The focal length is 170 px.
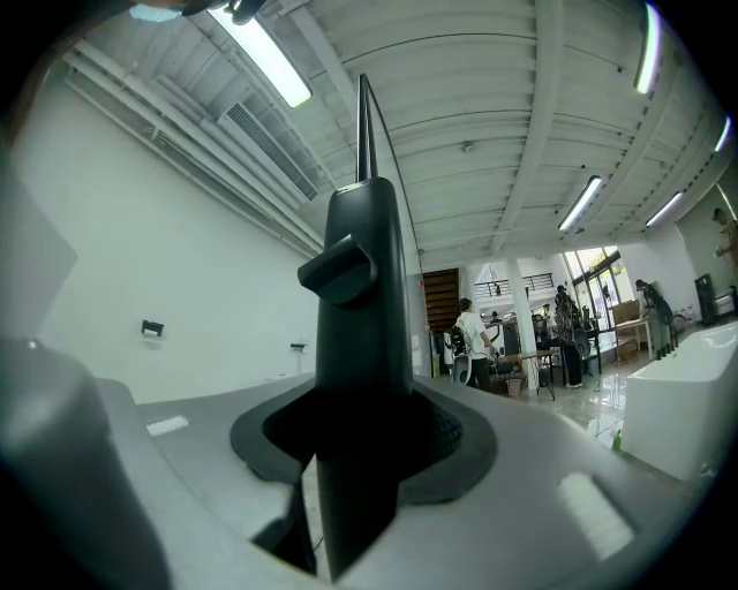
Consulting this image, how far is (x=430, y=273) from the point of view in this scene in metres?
3.92

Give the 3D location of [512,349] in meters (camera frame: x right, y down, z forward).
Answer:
(2.593, 1.040, 2.506)

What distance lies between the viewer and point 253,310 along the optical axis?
5.447ft

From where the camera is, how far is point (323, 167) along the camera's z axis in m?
1.36

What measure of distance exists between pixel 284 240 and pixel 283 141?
1.18m

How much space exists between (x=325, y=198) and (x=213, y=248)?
1.34m

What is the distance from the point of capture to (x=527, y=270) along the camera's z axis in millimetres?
3776

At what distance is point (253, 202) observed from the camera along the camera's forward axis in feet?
4.87

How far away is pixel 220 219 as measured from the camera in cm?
138.9

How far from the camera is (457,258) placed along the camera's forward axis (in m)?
3.13

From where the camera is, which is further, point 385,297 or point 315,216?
point 315,216

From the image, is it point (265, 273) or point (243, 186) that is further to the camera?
point (265, 273)

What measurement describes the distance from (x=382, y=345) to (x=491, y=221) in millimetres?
3109

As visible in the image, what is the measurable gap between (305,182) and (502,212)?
8.680ft

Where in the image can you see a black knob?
[337,269]

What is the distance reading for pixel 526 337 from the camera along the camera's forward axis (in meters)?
2.24

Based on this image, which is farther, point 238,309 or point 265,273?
point 265,273

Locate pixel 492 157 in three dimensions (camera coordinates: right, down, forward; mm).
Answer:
(1290, -1390, 1293)
